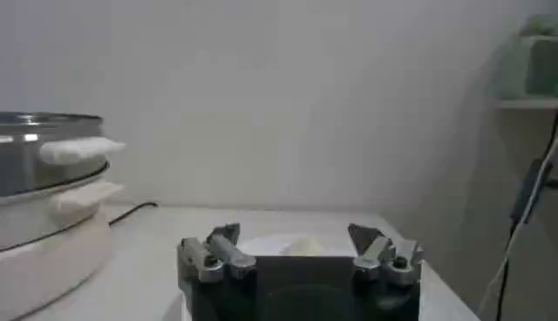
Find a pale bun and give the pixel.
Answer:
(301,247)

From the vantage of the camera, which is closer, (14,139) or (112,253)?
(14,139)

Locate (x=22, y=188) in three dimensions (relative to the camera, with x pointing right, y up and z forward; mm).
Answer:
(-275, -24, 301)

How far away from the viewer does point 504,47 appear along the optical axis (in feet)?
2.075

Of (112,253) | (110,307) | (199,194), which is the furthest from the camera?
(199,194)

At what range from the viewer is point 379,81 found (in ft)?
2.110

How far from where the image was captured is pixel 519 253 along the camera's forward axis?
2.374ft

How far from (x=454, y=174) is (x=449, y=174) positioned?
13 mm

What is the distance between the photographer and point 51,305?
35.9 centimetres

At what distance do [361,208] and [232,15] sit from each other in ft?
1.723

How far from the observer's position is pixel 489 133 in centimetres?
67.4

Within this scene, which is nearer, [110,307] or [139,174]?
[110,307]

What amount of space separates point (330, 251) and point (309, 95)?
340 millimetres

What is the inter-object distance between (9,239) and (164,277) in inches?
7.38

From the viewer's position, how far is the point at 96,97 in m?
0.639

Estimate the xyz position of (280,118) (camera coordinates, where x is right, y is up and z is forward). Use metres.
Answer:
(-0.005, 0.109, 0.658)

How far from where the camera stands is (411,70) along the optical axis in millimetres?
639

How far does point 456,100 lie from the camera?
2.151 feet
